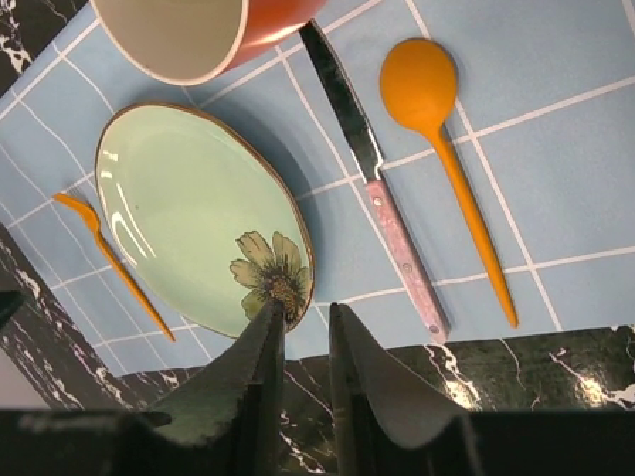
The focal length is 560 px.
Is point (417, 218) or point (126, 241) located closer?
point (417, 218)

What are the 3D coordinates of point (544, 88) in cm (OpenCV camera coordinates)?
(10.5, -6.9, 25.6)

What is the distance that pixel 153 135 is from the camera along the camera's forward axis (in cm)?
38.6

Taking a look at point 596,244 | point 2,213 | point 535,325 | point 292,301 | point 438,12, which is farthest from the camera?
point 2,213

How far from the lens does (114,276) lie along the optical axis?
0.546m

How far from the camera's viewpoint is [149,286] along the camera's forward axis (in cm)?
47.8

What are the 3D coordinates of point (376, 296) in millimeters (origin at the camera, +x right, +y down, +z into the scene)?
(40, 40, 381)

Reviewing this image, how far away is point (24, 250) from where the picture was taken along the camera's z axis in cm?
61.6

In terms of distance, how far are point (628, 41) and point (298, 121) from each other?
0.581 feet

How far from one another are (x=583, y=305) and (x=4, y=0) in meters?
0.455

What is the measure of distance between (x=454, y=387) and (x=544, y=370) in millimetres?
69

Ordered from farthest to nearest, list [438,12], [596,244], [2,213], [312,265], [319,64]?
[2,213]
[312,265]
[319,64]
[596,244]
[438,12]

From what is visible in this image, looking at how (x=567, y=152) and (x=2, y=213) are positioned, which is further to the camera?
(x=2, y=213)

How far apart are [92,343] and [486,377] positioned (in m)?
0.473

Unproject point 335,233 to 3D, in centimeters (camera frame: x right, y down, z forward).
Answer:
(1.2, -0.3, 36.8)

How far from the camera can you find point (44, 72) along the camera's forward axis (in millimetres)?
435

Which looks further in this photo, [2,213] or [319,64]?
[2,213]

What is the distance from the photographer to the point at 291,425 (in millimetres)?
528

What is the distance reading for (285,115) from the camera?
0.338 m

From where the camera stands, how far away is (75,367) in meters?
0.723

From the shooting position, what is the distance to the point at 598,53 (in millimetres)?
238

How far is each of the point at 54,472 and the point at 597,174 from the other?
0.916 ft

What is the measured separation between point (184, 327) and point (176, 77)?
345 millimetres
